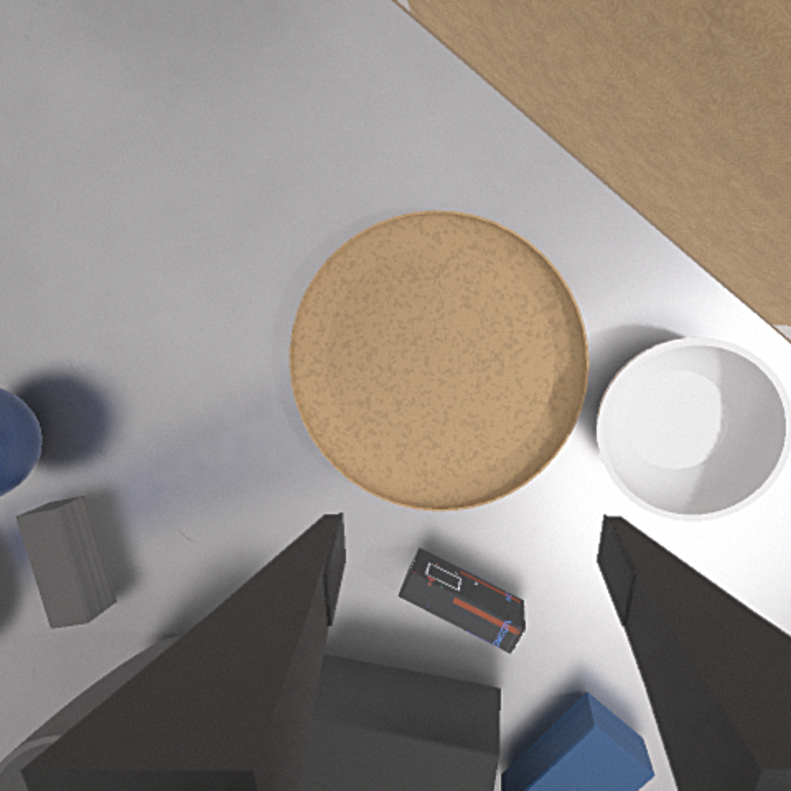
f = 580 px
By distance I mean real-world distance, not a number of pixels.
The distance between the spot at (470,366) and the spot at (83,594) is 23.4 centimetres.
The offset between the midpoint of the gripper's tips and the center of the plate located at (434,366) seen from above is 3.8 centimetres.
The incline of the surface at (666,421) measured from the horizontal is 0°.
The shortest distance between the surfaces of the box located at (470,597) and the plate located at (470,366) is 2.5 centimetres.
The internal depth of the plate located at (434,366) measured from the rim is 1.1 centimetres.
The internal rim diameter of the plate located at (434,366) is 13.8 centimetres.
